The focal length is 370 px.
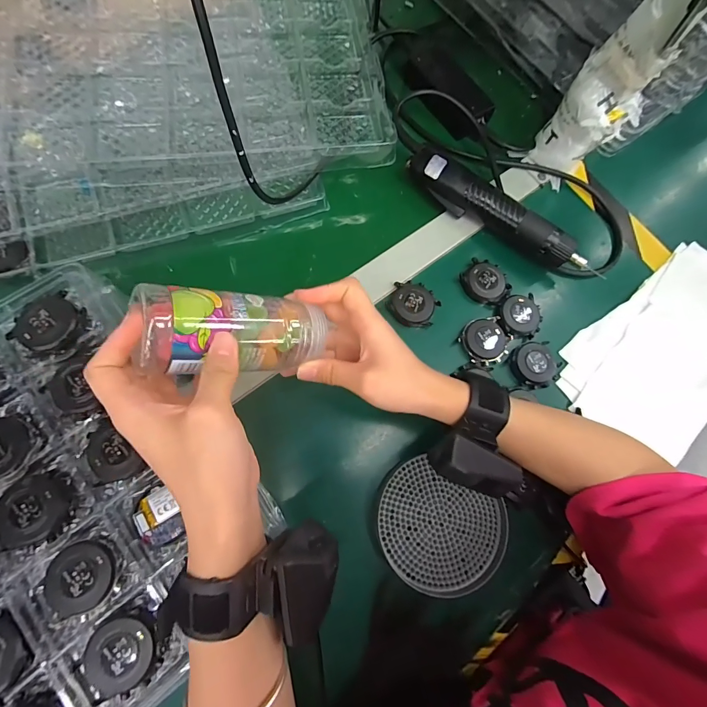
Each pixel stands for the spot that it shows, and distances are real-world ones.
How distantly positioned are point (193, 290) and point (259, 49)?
348 mm

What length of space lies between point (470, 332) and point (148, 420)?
0.967 ft

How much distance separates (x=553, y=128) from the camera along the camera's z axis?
423 mm

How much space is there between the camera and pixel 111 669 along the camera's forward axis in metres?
0.23

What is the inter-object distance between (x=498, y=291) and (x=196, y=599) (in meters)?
0.36

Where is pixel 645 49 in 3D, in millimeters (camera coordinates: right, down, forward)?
(255, -265, 319)

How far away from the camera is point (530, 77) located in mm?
477

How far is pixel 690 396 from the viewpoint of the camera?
0.41 metres

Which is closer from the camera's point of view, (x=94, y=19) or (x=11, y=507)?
(x=11, y=507)

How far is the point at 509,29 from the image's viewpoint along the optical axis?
470 millimetres

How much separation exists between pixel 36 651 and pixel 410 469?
0.946ft

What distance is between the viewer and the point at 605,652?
25.9cm

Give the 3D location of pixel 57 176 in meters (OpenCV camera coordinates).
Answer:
(-0.285, -0.170, 0.352)

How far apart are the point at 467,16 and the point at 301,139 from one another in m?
0.33

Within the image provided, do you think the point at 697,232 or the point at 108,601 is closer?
the point at 108,601

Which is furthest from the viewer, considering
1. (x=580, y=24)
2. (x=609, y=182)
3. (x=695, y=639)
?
(x=609, y=182)

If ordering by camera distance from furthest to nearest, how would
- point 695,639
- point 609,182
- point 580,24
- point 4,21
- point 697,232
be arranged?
point 609,182 → point 697,232 → point 580,24 → point 4,21 → point 695,639

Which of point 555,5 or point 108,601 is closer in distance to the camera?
point 108,601

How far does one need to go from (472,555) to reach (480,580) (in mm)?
20

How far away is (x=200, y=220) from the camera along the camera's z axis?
38.7 centimetres

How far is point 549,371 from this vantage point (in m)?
0.37

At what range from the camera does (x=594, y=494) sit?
0.29 meters

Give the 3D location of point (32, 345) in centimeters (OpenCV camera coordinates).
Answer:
(-24.9, -0.6, 28.3)
